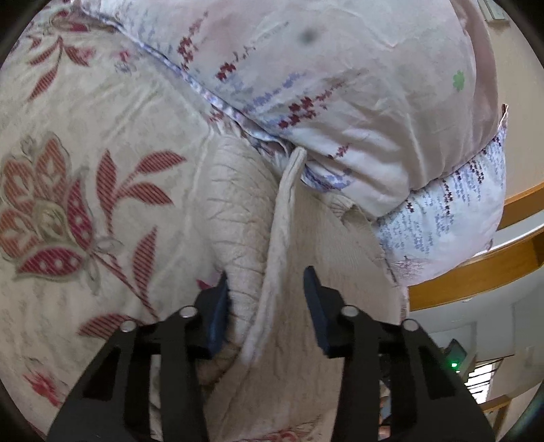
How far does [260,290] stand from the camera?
0.377 ft

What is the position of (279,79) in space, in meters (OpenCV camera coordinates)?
(0.007, -0.101, 0.124)

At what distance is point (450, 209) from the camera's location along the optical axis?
286mm

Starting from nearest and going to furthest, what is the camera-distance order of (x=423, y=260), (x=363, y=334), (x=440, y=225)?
(x=363, y=334) < (x=440, y=225) < (x=423, y=260)

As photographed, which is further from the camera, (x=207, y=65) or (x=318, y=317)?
(x=207, y=65)

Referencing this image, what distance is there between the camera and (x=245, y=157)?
16.3 centimetres

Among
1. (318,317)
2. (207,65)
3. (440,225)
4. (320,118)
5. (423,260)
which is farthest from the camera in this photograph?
(423,260)

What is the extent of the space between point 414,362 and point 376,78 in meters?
0.168

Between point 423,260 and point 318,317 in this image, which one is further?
point 423,260

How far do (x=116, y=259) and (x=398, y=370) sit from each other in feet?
0.439

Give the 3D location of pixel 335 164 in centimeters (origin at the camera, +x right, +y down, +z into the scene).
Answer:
(6.4, -5.7, 19.5)

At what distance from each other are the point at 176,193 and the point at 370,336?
0.127 m

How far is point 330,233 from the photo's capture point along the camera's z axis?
227 millimetres

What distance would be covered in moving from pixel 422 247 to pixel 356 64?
0.395 metres

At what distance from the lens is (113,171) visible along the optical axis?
0.299ft

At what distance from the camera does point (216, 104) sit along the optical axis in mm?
164

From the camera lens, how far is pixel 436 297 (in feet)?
4.074

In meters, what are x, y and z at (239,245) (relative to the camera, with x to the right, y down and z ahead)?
(-0.019, 0.015, 0.127)

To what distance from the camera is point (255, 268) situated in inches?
4.79

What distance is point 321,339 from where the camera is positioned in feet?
0.241

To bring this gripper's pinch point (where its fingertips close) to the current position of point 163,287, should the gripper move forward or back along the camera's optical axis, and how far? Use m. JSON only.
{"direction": "back", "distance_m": 0.032}

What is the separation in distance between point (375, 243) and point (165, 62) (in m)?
0.379

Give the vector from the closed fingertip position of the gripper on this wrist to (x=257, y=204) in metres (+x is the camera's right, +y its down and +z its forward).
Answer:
(-0.009, -0.047, 0.017)

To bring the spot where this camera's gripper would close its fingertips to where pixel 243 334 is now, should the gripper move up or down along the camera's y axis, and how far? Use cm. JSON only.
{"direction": "down", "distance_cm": 2.6}

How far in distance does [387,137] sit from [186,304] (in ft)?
0.685

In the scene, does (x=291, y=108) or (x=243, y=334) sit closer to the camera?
(x=243, y=334)

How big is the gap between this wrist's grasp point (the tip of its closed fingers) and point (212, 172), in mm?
84
